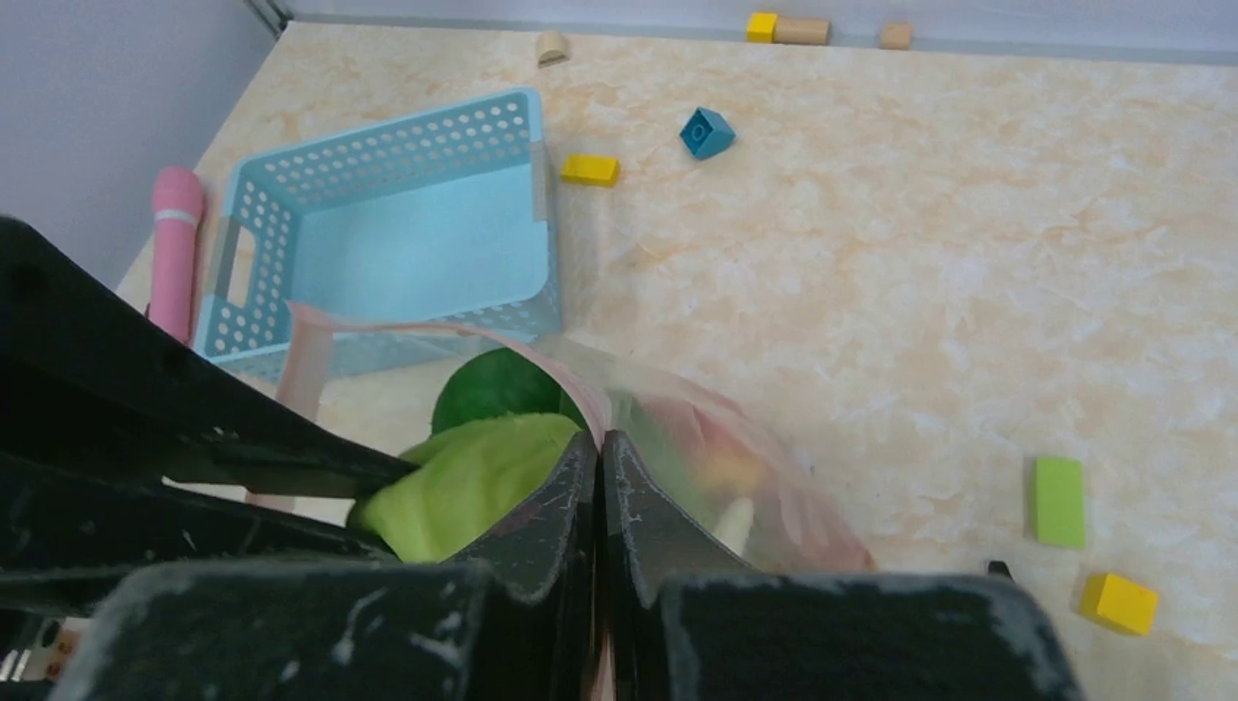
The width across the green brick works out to 2.9 cm.
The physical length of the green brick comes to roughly 5.4 cm.
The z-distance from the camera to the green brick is 38.2 cm.
